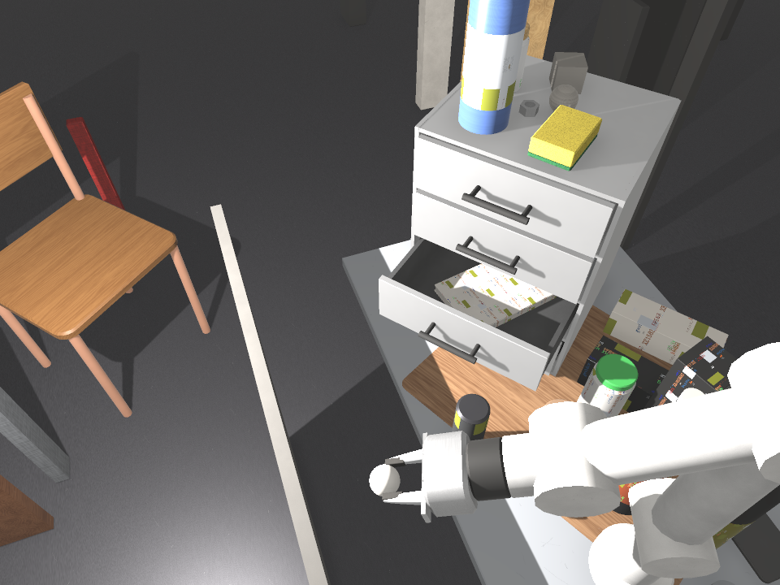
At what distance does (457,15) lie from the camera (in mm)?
3679

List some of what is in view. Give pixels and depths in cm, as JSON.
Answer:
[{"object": "jar", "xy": [610, 384], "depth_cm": 92.5}, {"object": "sponge", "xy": [564, 137], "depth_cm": 81.1}]

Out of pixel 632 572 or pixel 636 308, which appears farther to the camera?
pixel 636 308

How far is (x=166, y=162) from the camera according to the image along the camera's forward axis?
273.0 centimetres

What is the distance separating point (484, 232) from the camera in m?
0.934

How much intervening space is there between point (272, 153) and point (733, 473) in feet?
8.245

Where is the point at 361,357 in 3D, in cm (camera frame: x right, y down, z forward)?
(-9.7, 22.3, 203.1)

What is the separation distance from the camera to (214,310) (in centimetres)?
216.3

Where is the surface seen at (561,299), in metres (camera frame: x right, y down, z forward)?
(0.312, 0.013, 1.071)

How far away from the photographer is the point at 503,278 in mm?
1083

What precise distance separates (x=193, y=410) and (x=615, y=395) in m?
1.400

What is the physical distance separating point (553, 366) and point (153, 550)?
122.9 cm

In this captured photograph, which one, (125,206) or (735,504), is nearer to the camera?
(735,504)

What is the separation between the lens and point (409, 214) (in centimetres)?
249.9

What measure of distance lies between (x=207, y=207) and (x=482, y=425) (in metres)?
1.954

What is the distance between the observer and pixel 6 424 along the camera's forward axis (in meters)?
1.479

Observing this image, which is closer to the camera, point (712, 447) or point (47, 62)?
point (712, 447)

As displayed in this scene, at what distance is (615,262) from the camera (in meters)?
1.289
